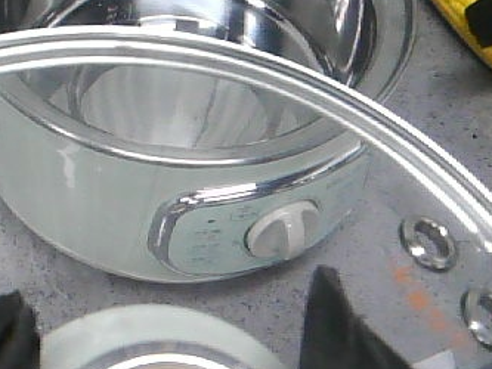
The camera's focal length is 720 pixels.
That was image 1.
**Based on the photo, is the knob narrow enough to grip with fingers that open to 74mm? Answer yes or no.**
Yes

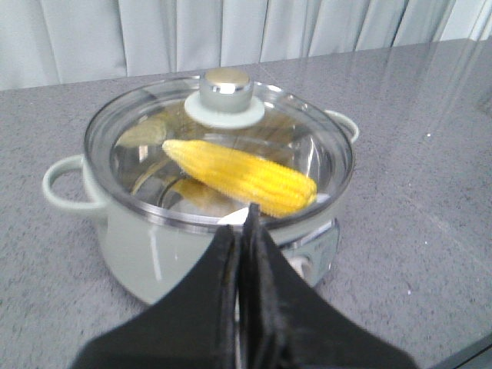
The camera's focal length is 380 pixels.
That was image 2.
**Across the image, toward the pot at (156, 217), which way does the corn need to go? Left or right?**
left

